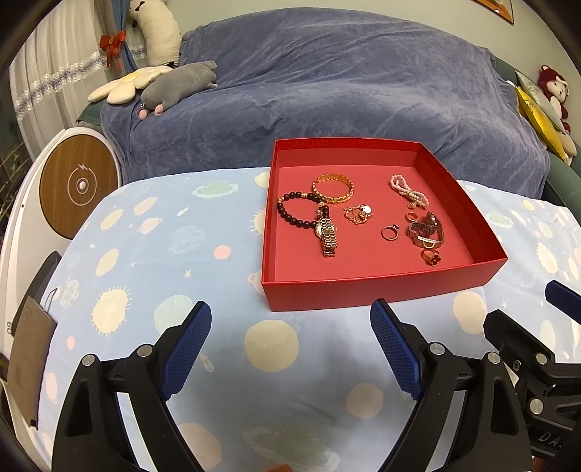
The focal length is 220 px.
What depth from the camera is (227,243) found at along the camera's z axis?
248 mm

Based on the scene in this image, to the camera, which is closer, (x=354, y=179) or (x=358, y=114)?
(x=354, y=179)

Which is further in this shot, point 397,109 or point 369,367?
point 397,109

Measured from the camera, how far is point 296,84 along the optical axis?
0.815m

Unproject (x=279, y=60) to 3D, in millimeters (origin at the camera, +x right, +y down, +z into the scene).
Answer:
(-65, -917, 846)

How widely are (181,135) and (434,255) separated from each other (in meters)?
0.912

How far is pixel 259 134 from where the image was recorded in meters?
0.726

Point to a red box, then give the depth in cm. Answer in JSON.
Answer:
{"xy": [363, 292], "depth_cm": 16.8}

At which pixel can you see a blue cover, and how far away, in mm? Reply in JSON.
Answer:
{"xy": [345, 91], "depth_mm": 680}

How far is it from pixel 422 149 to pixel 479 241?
0.182 m

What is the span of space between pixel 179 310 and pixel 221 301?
4.6cm

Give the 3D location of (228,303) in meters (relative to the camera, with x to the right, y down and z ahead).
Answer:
(-0.059, 0.055, 0.200)

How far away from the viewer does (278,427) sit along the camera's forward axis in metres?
0.126

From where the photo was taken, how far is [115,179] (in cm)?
79.5

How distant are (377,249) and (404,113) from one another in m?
0.665

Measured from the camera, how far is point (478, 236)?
0.194 meters

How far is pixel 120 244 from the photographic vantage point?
262 millimetres

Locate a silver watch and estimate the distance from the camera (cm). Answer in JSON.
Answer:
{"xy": [427, 231], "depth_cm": 22.5}

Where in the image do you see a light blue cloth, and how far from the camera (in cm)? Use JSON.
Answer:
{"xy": [163, 254], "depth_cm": 24.3}

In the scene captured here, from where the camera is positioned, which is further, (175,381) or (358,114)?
(358,114)

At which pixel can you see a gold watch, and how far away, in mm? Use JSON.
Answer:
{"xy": [327, 234], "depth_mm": 227}

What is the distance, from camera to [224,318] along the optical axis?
0.190 m

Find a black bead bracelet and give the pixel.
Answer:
(294,214)
